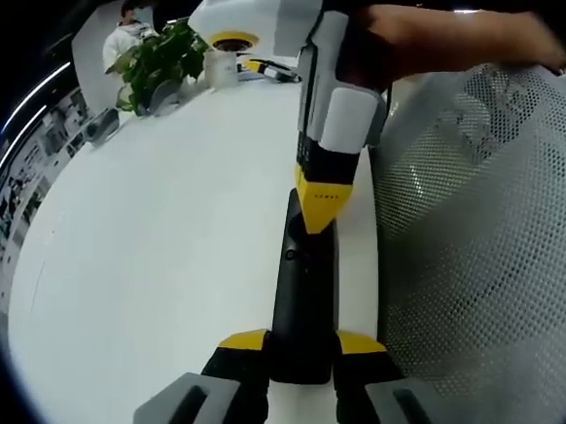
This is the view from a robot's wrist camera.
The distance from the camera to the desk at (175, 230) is one hundred eighty-one millimetres.
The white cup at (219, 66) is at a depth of four hundred twenty-eight millimetres.
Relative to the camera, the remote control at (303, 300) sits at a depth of one hundred ten millimetres.
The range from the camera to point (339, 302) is one hundred twenty-three millimetres.
